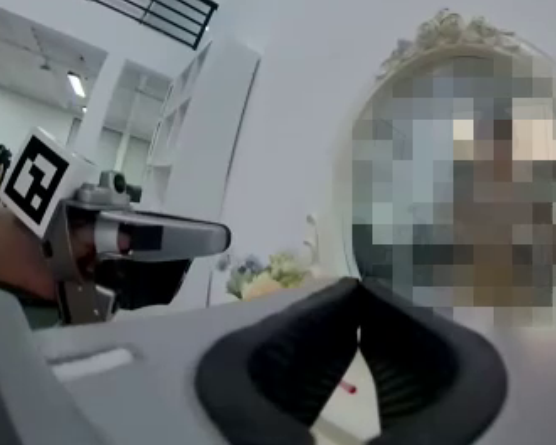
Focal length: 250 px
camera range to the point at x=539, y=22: 19 centimetres
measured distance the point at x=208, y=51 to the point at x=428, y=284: 136 centimetres
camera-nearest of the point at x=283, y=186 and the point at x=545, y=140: the point at x=545, y=140
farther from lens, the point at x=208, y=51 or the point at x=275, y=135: the point at x=208, y=51
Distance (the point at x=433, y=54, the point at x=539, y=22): 22 centimetres
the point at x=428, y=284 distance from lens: 42 centimetres
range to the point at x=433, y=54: 37 centimetres
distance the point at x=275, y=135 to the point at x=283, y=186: 22 centimetres
